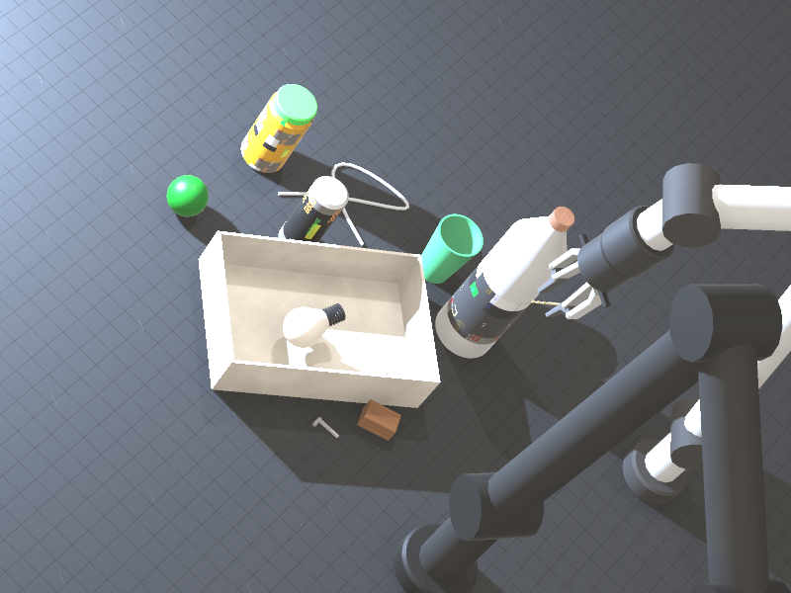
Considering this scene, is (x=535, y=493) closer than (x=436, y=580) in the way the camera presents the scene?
Yes

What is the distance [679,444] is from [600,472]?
152mm

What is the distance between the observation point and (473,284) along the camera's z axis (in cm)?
334.7

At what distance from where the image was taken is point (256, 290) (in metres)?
3.345

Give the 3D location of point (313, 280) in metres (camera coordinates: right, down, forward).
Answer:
(-0.112, -0.022, 3.393)

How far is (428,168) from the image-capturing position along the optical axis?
11.764ft

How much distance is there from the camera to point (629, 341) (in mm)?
3576

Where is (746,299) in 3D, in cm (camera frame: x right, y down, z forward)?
(37.2, 0.4, 261.6)

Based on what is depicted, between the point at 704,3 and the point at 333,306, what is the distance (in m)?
1.040

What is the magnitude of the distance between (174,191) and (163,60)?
253 mm

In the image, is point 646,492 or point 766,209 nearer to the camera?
point 766,209

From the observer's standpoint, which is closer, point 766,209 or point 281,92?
point 766,209

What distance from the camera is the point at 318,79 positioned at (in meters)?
3.585

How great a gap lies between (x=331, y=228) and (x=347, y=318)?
0.481 feet

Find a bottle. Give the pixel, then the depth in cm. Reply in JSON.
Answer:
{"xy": [503, 284], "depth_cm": 329.3}

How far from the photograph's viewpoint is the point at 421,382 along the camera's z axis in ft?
10.814

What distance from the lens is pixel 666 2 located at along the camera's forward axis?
3.973 metres

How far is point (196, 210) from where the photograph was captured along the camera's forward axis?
3.329 meters
